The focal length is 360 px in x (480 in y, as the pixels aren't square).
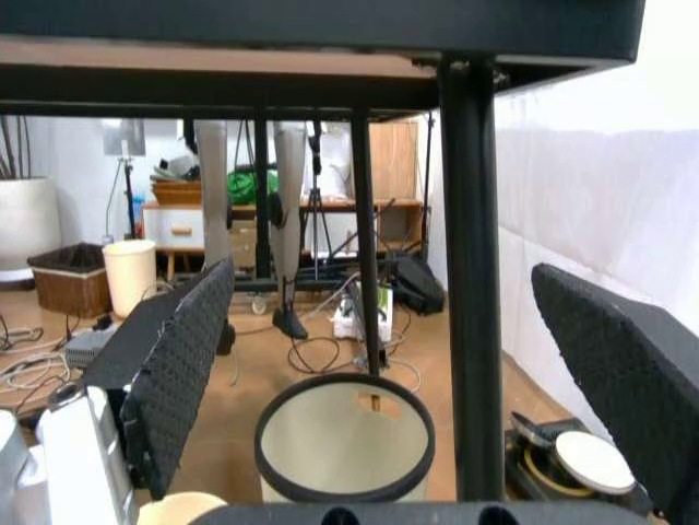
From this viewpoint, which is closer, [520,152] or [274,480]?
[274,480]

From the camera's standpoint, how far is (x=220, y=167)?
1.089 meters

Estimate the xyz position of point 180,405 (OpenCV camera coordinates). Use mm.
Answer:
(-39, 25, 83)

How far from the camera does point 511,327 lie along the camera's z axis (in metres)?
1.396

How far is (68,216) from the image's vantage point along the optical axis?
246.6cm

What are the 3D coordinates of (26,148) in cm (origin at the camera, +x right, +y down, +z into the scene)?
(-206.9, -57.4, 227.1)

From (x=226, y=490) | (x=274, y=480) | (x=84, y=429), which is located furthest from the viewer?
(x=226, y=490)

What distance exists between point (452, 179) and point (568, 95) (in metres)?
0.958

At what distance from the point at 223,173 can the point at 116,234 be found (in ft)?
6.229

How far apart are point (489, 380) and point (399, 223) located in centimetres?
208.1

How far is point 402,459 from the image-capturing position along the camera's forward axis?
0.492 m

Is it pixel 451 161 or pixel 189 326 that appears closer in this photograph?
pixel 189 326

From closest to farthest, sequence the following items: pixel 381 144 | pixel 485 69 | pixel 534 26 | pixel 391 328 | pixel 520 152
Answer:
pixel 534 26 < pixel 485 69 < pixel 520 152 < pixel 391 328 < pixel 381 144

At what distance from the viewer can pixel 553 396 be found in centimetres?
118.4

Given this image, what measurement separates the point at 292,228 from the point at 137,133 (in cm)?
131.9

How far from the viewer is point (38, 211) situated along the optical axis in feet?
6.994

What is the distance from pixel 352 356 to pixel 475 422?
123.0cm

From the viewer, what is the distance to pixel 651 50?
0.774 meters

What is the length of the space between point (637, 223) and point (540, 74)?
0.754 metres

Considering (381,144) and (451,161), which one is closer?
(451,161)

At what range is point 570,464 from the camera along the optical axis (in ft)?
2.944

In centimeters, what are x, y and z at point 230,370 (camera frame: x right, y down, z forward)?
(-47.7, 32.6, 147.0)

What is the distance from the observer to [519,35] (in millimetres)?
225
